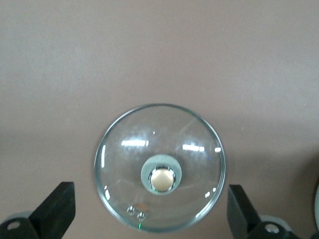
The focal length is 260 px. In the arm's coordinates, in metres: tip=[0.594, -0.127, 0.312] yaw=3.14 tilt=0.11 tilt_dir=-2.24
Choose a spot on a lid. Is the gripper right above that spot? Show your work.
Lid: at (159, 131)
Going straight down, the gripper lands at: (151, 134)
Offset right in the image ≈ 0.014 m
Offset up in the image ≈ 0.005 m
Image right, in the arm's axes = (cos(yaw), sin(yaw)) = (cos(3.14), sin(3.14)) = (-1.000, 0.002)
Image up, in the arm's axes = (-sin(yaw), cos(yaw)) = (-0.002, -1.000)
Move = offset right × image right + offset up × image up = 0.014 × (-1.000, 0.002) + 0.005 × (-0.002, -1.000) = (-0.014, -0.005) m
New position = tip + move = (0.594, -0.127) + (-0.014, -0.005) = (0.580, -0.132) m
Length of the move = √((-0.014)² + (-0.005)²) = 0.015 m
Lined up (within 0.02 m)? 0.015 < 0.02, so yes
